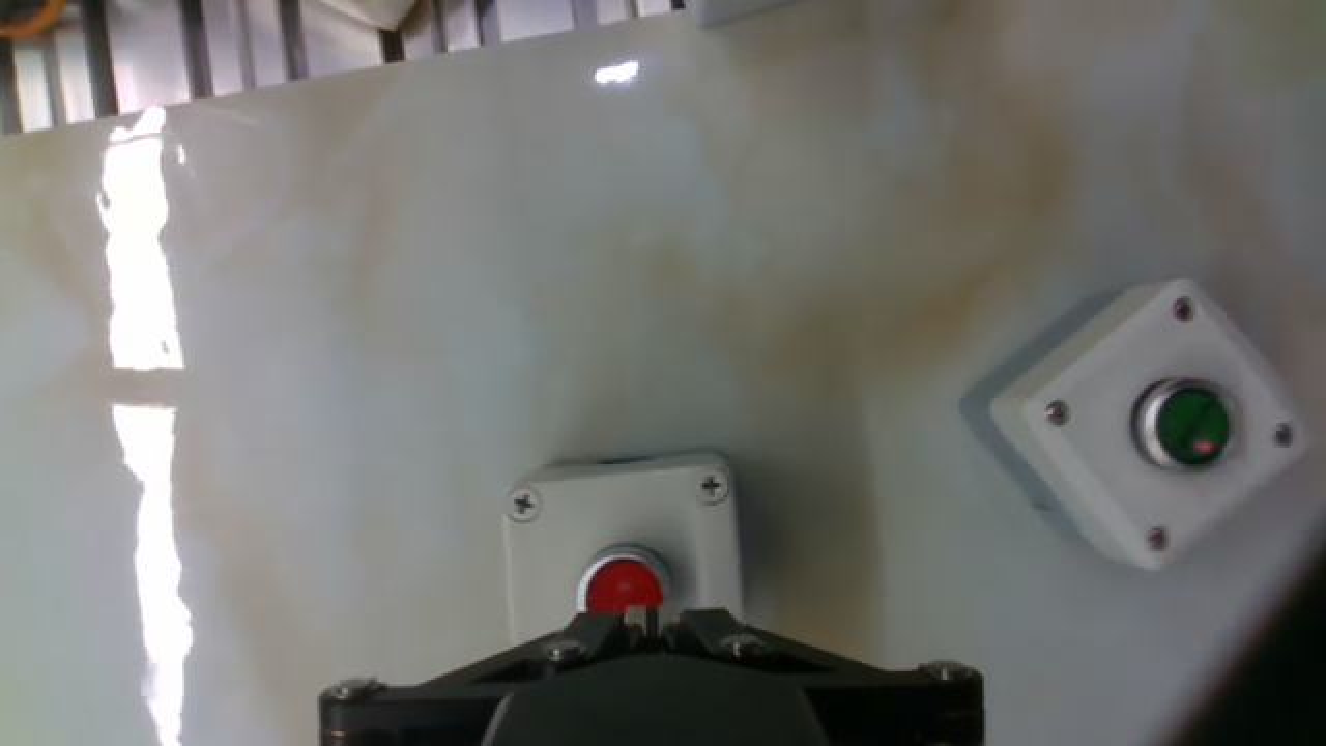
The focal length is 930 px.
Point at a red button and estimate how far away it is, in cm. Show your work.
Position in the image: (624, 583)
Endpoints: (589, 586), (661, 586)
Span in the image = 661 - 589 = 72 px
Real span ~ 2.2 cm
Depth = focal length * real span / span in the image = 930 * 2.2 / 72 = 28.4 cm
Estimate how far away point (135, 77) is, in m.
0.383
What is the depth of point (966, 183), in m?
0.377
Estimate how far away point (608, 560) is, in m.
0.280
